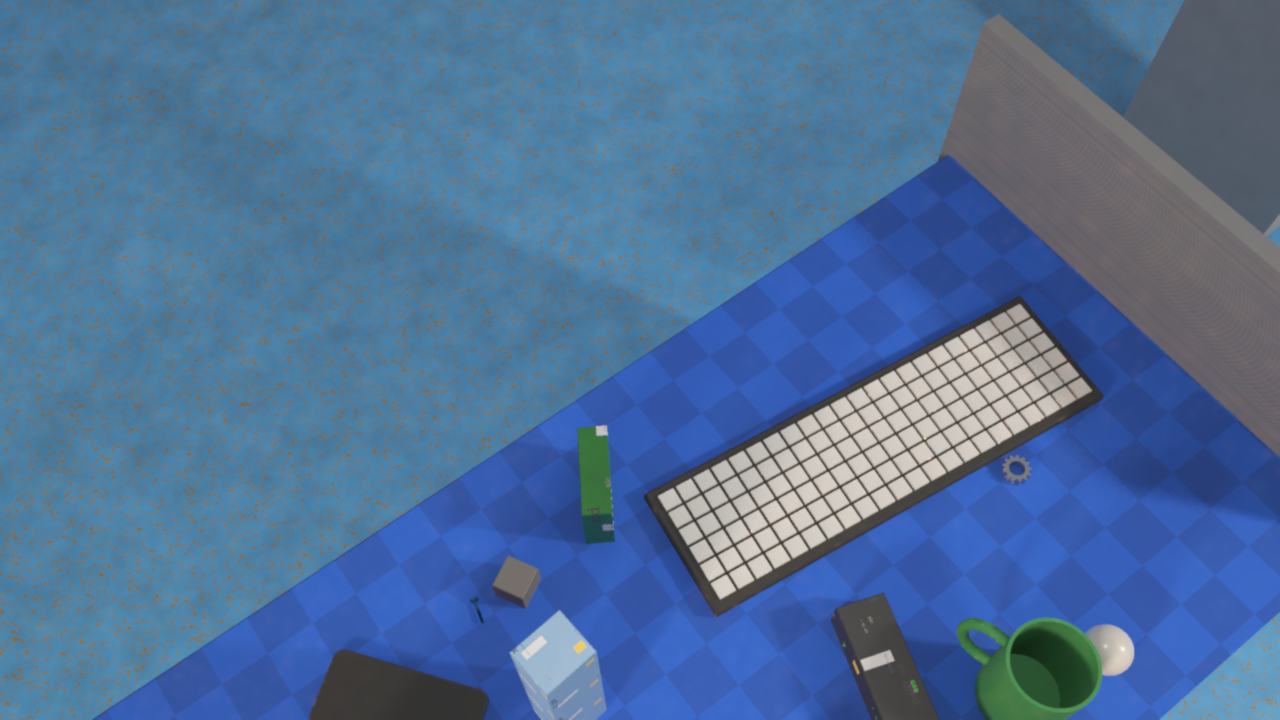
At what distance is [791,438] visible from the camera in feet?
3.700

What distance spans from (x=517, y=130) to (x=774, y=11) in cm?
54.7

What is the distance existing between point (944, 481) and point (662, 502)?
262mm

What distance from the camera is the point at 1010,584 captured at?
1.076 m

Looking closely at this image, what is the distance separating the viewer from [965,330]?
1184 mm

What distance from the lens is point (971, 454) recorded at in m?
1.118

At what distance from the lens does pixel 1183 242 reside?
3.545ft

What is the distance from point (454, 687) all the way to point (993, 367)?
1.924 feet

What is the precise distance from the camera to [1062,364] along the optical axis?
3.821ft

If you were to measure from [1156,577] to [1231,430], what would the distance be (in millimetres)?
176

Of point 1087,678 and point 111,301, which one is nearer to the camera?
point 1087,678

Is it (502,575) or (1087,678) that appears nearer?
(1087,678)

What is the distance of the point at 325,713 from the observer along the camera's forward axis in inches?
40.21

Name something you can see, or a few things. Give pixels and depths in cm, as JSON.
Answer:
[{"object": "ball", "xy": [1112, 648], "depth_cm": 100.5}, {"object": "box", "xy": [560, 672], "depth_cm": 85.0}]

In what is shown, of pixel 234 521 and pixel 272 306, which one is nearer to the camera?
pixel 234 521

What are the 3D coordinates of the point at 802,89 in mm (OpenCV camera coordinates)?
(293, -489, 2164)

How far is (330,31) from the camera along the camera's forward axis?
88.38 inches

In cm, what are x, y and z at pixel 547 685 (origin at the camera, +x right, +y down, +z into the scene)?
(-6.5, 23.0, 84.5)
